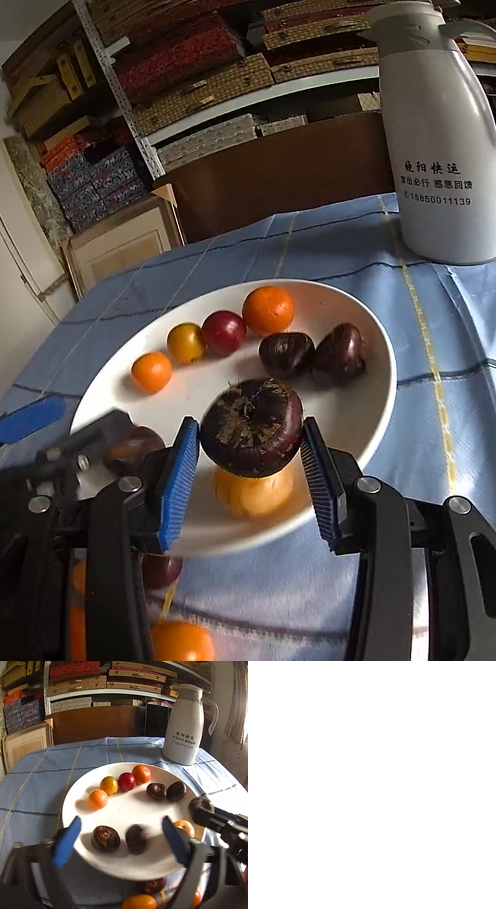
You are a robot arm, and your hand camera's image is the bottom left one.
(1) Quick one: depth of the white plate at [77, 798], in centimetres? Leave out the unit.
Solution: 20.6
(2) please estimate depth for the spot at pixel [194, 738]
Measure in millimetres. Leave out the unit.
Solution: 318
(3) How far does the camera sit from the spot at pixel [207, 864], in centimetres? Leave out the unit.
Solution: 12.9
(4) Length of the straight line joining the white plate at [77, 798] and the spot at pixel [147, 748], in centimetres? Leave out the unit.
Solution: 35.7
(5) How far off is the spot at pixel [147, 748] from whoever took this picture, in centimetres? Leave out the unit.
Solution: 45.8
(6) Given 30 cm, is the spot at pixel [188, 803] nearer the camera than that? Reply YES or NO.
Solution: YES
